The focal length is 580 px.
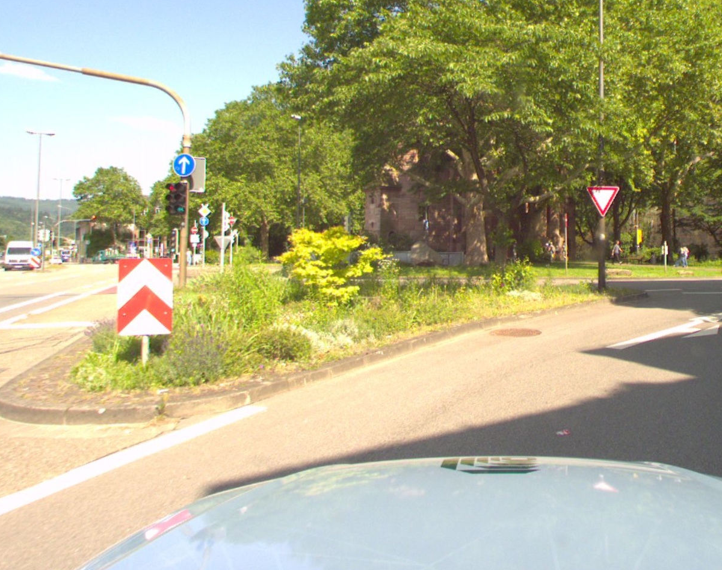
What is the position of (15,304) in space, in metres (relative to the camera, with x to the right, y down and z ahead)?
(-8.94, 0.41, 18.09)

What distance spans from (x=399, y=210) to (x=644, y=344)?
44.6 metres

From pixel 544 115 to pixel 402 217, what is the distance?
138 ft

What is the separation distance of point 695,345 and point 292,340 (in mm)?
5396

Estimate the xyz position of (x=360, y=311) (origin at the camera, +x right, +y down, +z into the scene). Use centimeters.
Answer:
(9, 44, 1011)

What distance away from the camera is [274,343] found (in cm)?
730

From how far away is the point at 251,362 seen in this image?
684 cm

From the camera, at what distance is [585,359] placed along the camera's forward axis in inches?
277

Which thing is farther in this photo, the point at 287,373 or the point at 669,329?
the point at 669,329

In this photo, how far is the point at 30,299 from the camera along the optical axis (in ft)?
64.9

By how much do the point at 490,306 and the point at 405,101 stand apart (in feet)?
13.6

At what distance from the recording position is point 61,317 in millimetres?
14517

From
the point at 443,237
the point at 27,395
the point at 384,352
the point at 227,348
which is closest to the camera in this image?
the point at 27,395

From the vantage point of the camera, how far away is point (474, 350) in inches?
318

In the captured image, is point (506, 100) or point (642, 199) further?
point (642, 199)

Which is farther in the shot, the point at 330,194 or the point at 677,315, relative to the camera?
the point at 330,194

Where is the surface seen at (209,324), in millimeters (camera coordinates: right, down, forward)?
(-1658, 439, 7380)

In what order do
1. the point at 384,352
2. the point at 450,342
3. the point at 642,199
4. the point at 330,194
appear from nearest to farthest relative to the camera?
the point at 384,352 < the point at 450,342 < the point at 642,199 < the point at 330,194

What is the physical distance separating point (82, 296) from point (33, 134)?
3291 centimetres

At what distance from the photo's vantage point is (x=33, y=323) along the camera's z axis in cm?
1358

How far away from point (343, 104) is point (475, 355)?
6.26 m

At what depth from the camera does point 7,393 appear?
6.38 metres

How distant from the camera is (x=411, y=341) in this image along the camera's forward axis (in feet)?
27.1
